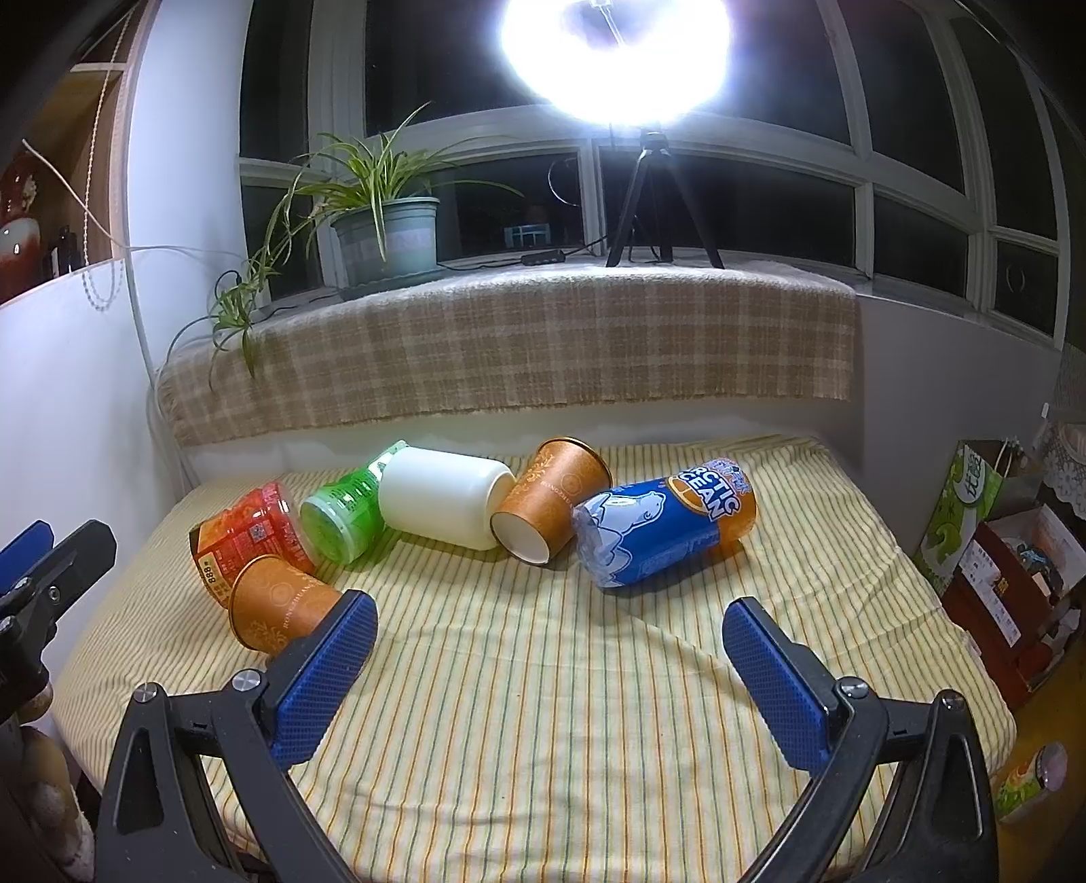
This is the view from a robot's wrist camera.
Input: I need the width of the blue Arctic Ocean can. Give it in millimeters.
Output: 62 millimetres
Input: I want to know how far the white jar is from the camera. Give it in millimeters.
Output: 307 millimetres
